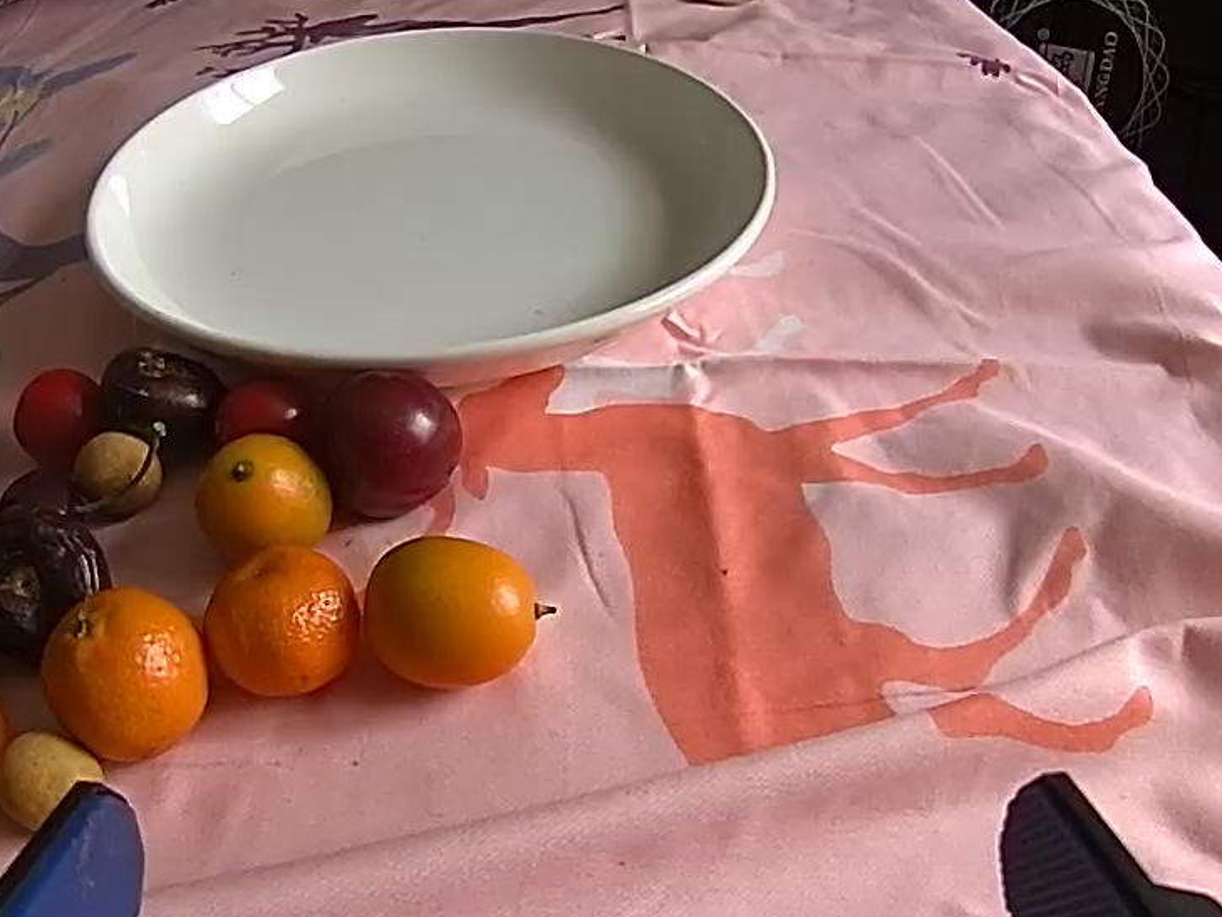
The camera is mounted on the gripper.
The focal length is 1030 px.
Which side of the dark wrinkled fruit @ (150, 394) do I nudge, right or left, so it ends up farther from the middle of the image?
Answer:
right
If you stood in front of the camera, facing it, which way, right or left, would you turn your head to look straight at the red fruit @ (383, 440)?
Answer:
right
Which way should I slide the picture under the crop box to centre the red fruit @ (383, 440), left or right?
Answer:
right
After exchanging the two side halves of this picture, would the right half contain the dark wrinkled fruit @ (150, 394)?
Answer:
yes
